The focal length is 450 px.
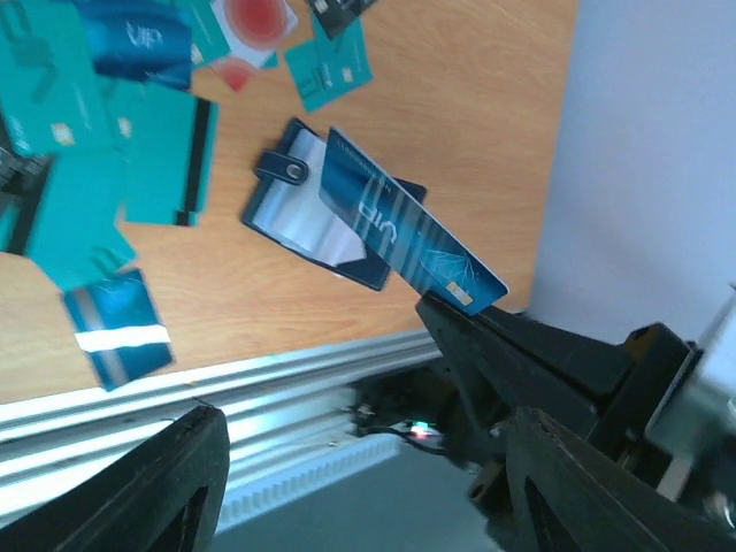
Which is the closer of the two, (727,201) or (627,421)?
(627,421)

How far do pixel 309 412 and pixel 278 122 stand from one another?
288mm

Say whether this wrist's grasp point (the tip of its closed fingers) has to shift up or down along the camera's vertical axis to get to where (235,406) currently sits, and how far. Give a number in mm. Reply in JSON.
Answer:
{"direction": "down", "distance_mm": 89}

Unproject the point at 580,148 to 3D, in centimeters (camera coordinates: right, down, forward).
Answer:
(32.7, -18.8, 67.8)

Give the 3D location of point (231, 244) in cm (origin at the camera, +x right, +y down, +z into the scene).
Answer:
(-11.1, -2.4, 37.7)

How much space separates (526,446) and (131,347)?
330 millimetres

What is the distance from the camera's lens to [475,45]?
515 mm

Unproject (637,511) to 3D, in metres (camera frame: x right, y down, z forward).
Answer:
(0.035, 0.030, 0.056)

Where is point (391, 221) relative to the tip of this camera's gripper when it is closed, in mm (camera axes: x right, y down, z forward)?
(10, -54, 81)

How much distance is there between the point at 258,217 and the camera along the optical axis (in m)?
0.38

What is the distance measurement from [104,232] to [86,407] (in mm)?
132

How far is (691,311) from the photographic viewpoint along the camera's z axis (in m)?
0.59

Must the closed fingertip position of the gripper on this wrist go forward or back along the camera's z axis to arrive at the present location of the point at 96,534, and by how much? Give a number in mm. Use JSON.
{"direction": "back", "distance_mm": 40}

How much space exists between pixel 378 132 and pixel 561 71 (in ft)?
1.18

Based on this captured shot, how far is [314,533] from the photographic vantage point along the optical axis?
1.662ft

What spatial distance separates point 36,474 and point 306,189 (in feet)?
0.96

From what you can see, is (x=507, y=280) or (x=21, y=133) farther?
(x=507, y=280)

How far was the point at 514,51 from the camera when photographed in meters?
0.56

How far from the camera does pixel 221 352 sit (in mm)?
392

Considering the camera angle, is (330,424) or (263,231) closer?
(263,231)

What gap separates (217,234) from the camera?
368 millimetres

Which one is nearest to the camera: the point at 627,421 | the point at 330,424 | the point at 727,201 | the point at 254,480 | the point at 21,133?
the point at 627,421

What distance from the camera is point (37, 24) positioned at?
0.876 feet

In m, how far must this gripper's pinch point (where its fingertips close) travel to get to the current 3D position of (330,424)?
0.42

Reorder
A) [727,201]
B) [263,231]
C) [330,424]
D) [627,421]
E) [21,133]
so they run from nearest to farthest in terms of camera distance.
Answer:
[627,421] → [21,133] → [263,231] → [330,424] → [727,201]

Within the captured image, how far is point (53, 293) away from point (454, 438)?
381 millimetres

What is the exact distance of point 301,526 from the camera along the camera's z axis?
49.2cm
